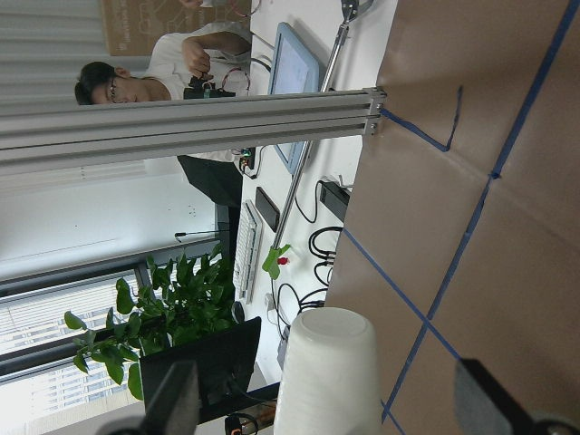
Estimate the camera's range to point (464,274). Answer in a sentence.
The range from the camera to point (464,274) is 54.3 cm.
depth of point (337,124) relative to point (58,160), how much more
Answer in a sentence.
In this image, point (337,124) is behind point (58,160) by roughly 14.4 cm.
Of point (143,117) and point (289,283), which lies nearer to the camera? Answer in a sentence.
Between point (143,117) and point (289,283), the lens is nearest to point (143,117).
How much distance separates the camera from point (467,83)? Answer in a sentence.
The estimated depth of point (467,83) from the camera is 48.7 cm.
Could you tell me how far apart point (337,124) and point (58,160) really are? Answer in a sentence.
The direct distance between point (337,124) and point (58,160) works out to 35.4 cm.
